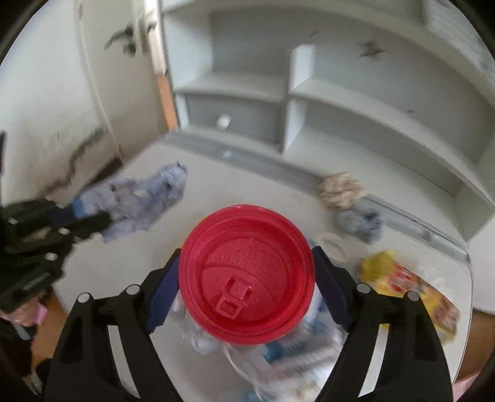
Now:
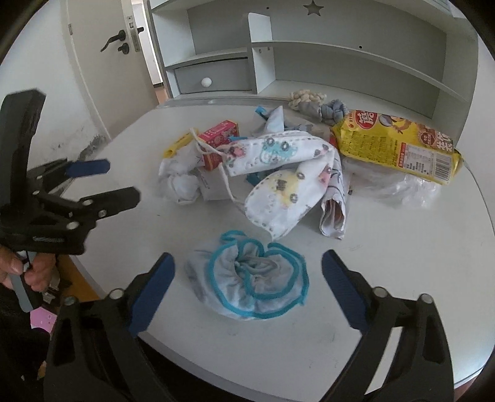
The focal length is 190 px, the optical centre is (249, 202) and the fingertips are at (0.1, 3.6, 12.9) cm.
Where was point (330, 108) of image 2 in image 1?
[367, 221]
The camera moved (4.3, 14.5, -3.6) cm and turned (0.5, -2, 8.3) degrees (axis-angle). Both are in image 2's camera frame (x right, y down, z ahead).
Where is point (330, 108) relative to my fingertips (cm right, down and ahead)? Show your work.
Same point in image 1: (367, 221)
Lens distortion: too large to triangulate
Depth ≈ 24.2 cm
Right of the camera ≈ 12.3 cm
Down from the camera ≈ -14.1 cm
Offset = (right, down, depth) - fingertips = (12.3, -14.1, 24.2) - (0.1, 3.6, 12.9) = (12.2, -17.7, 11.3) cm
Would closing now pinch that exact spot? no
